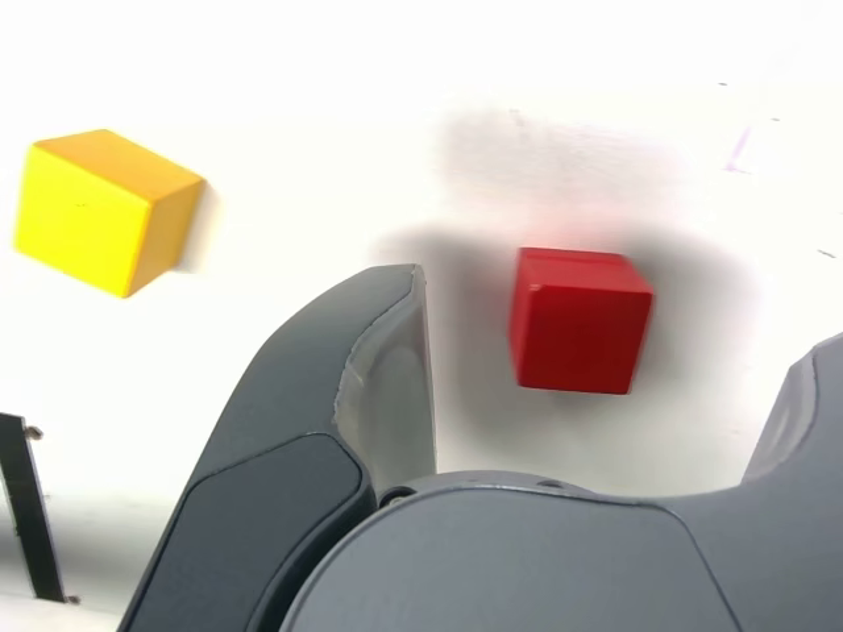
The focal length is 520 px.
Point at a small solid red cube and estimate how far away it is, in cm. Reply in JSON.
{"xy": [581, 303], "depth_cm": 16.8}
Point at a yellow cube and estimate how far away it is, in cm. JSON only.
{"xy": [107, 204], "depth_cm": 16.3}
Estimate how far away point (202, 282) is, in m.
0.22
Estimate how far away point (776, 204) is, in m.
0.19
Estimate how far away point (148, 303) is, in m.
0.23
